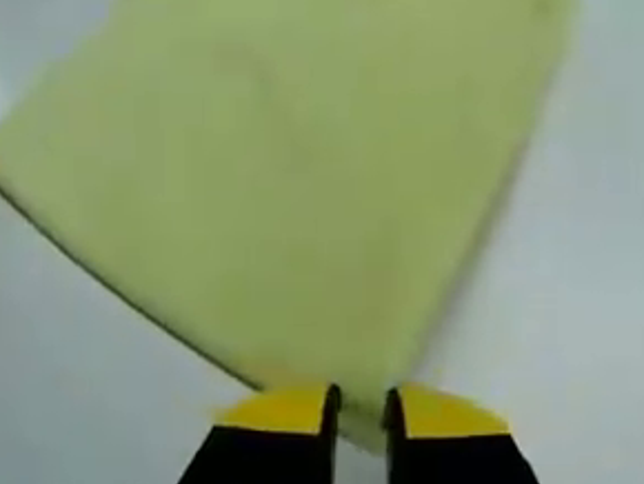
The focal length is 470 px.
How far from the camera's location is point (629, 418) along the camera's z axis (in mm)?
102

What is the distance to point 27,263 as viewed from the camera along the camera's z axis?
8.70 inches

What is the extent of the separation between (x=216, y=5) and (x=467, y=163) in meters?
0.22

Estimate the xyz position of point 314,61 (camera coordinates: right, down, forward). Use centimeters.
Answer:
(-0.4, -8.6, 21.3)

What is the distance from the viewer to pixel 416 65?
0.619ft

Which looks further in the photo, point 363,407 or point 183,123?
point 183,123

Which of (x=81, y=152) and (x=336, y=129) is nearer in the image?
(x=336, y=129)

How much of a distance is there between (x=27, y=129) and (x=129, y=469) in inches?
10.53

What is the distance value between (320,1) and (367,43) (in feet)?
0.19

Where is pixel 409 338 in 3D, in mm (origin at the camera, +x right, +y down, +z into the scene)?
(26, 29, 137)

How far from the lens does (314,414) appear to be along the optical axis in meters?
0.10

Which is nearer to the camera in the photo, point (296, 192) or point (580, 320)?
point (580, 320)

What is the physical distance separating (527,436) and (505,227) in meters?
0.07

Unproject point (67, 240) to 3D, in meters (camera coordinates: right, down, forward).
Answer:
(-0.129, 0.004, 0.215)

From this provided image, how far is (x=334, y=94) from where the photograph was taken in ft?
0.64

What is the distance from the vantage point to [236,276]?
17.0 cm

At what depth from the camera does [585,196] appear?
13.6cm

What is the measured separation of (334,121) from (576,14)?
0.12 meters

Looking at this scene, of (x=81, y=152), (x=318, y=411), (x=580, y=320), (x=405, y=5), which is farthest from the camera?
(x=81, y=152)

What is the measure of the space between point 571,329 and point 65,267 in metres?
0.21

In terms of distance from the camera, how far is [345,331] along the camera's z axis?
0.14 m

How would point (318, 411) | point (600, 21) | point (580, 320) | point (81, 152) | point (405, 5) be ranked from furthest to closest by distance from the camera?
point (81, 152) → point (405, 5) → point (600, 21) → point (580, 320) → point (318, 411)

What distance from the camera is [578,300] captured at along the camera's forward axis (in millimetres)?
123
